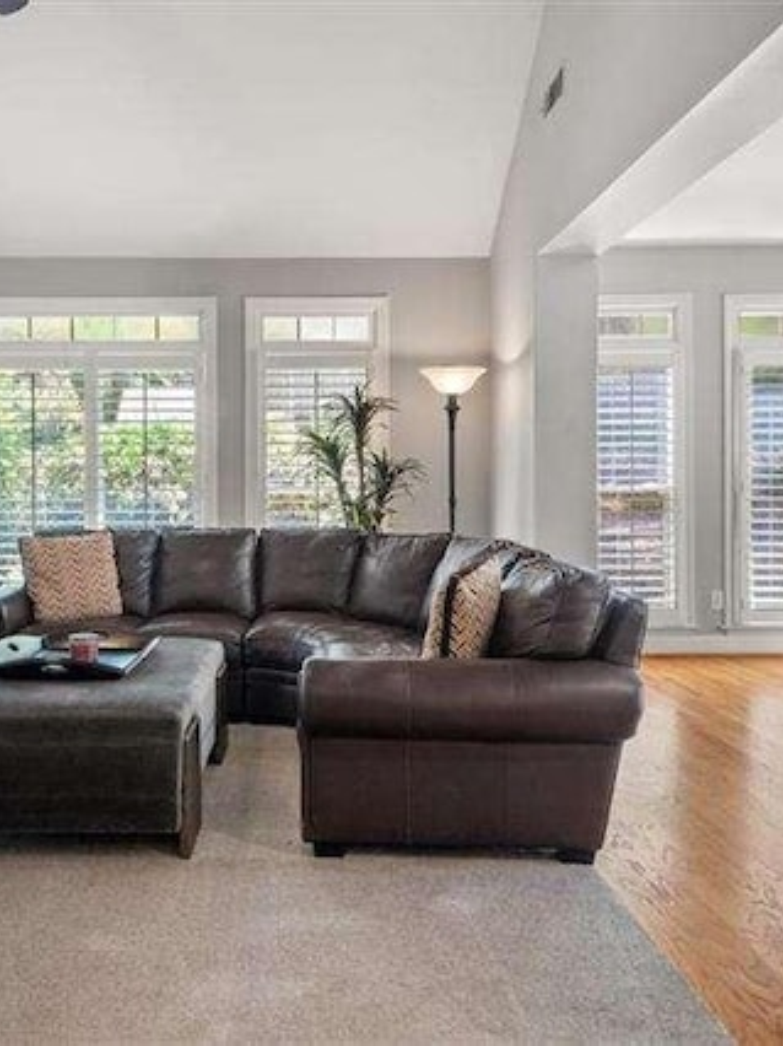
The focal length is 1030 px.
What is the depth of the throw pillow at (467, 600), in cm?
334.4
